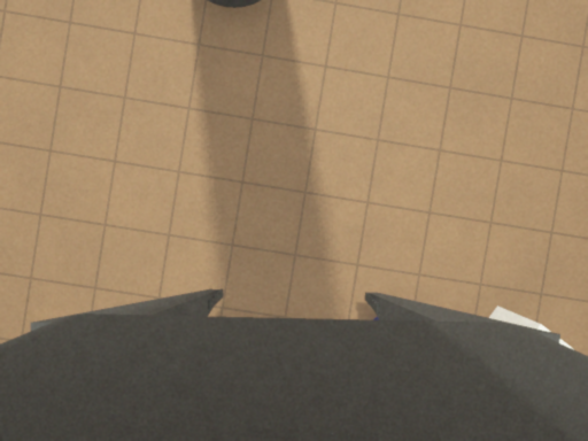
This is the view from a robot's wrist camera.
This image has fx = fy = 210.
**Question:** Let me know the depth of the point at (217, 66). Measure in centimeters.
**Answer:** It's 17.2cm away.

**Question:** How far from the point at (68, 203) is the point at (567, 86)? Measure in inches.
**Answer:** 17.0in

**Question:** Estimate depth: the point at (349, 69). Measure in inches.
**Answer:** The point at (349, 69) sits about 6.8in away.

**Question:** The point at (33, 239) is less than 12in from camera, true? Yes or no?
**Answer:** Yes.

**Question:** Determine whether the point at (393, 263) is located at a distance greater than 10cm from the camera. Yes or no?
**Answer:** Yes.

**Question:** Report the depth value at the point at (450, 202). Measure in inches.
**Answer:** I'd estimate 6.9in.

